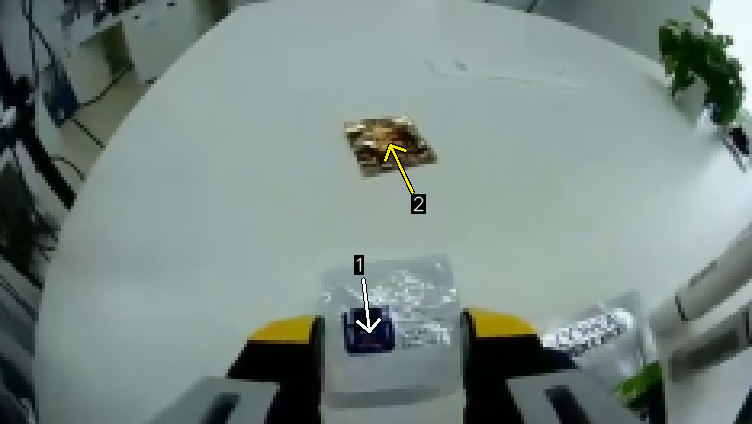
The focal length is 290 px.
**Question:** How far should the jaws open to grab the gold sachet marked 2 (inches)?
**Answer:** 2.5 inches

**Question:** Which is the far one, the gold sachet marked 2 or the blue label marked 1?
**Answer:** the gold sachet

